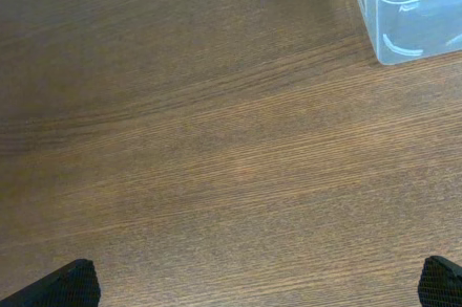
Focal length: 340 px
(1) Move the jaws to point at the container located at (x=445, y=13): how far each way in cm? Roughly is fine.
Solution: right 12 and up 6
